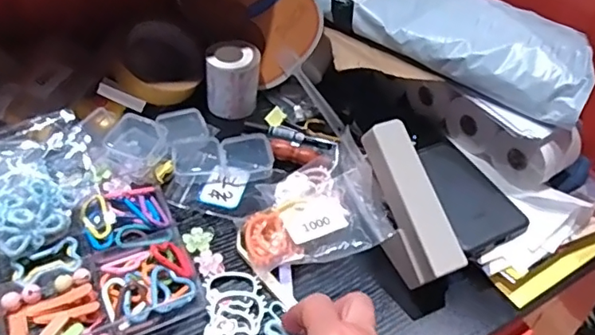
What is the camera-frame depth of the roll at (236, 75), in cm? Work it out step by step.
Edge pixels: (233, 40), (233, 120)
Actual size across the line of sight ≈ 8.4 cm
Size in the image = 120 - 40 = 80 px
Focal length ≈ 550 px
Depth = focal length · actual size / size in the image = 550 · 8.4 / 80 = 57.8 cm
